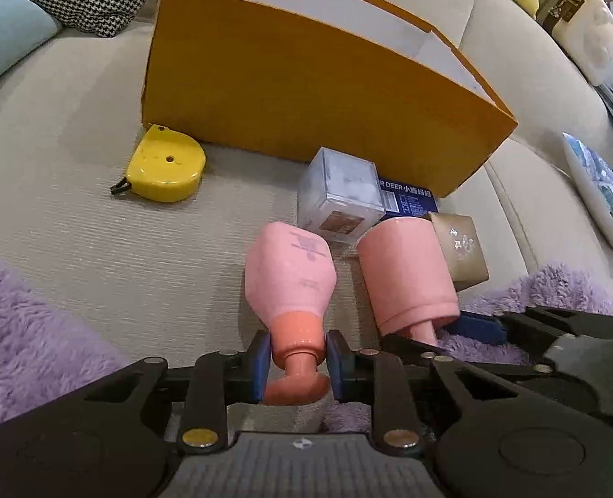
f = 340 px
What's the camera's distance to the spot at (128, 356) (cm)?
16 centimeters or so.
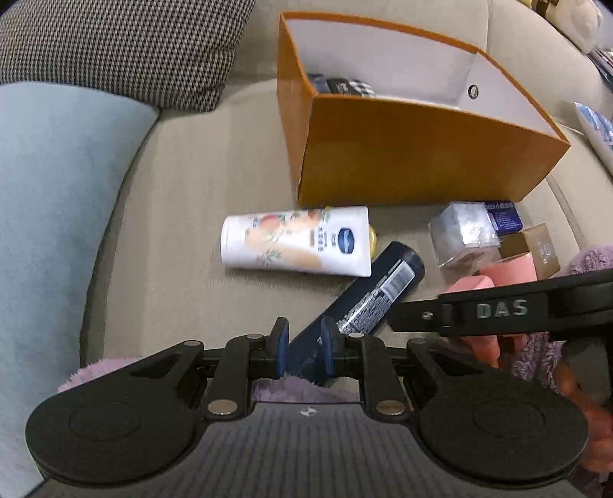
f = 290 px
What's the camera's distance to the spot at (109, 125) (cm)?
22 centimeters or so.
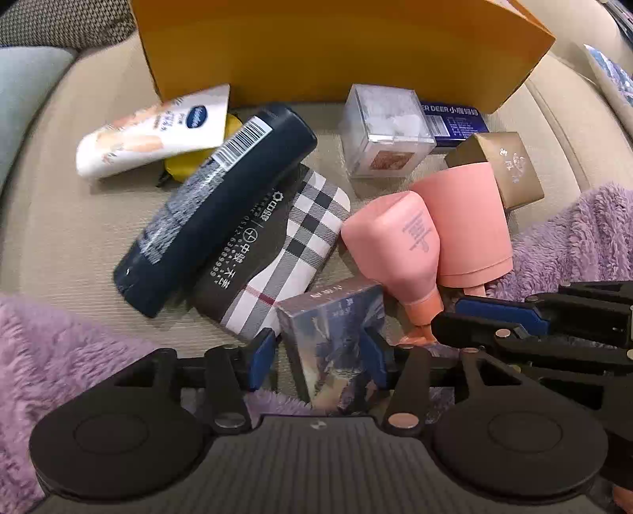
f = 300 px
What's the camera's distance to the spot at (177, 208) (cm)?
11 centimeters or so.
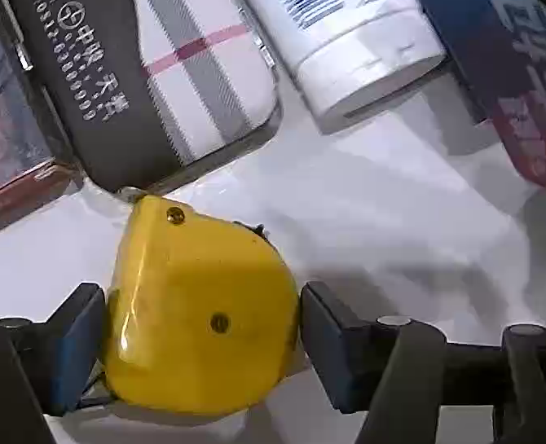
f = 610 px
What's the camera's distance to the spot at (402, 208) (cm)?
18 centimeters or so.
